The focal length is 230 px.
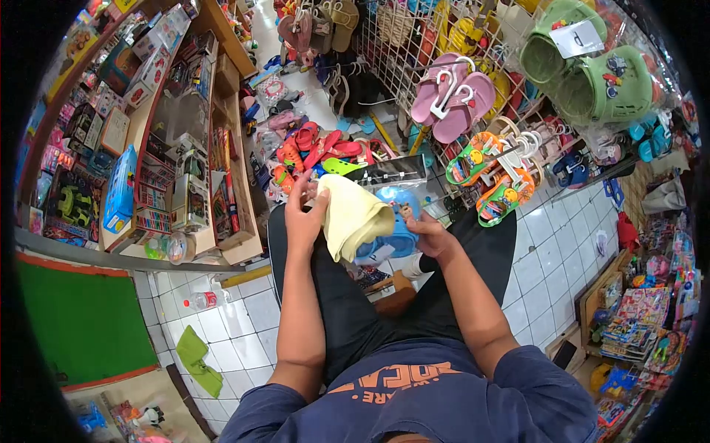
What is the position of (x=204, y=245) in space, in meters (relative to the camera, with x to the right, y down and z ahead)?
(-0.476, 0.083, 0.557)

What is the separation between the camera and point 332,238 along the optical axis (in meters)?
0.393

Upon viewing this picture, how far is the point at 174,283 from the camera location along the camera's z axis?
1.035m

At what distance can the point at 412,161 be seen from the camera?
0.369m

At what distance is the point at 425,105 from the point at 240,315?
1.247m

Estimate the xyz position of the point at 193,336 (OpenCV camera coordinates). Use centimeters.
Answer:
(-98.4, 68.7, 90.0)

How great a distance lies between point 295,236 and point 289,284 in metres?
0.090

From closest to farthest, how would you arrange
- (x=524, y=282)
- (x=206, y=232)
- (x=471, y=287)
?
(x=471, y=287) → (x=206, y=232) → (x=524, y=282)

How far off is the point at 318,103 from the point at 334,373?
1.324 m

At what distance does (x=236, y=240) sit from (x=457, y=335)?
865mm

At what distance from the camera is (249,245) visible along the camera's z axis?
0.858m

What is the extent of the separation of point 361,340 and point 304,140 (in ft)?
2.914

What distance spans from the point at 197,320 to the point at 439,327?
4.475 ft

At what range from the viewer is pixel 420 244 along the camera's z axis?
0.430 metres

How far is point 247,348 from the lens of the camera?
977 mm

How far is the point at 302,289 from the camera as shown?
0.391m

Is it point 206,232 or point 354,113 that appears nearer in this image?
point 206,232

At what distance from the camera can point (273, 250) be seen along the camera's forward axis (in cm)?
49.9

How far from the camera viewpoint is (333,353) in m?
0.399

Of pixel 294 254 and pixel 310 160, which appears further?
pixel 310 160

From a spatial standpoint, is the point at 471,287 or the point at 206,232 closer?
the point at 471,287

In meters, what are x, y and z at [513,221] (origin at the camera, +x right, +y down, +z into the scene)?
(0.392, 0.009, 0.500)

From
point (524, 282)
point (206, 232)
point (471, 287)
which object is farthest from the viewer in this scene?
point (524, 282)
